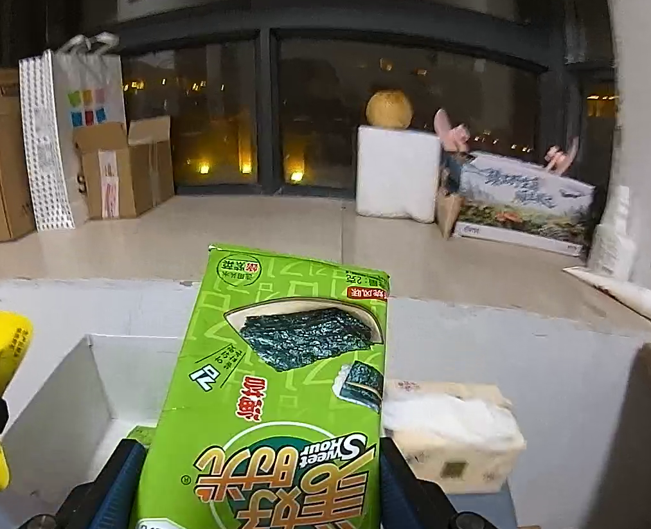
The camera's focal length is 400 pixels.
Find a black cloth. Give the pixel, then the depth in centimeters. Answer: I can't answer that: there isn't a black cloth in the photo.
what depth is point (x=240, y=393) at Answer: 11.4 cm
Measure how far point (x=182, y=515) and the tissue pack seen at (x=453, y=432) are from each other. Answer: 28.3 cm
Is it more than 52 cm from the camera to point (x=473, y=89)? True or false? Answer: true
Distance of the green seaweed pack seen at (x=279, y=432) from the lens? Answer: 10.5 cm
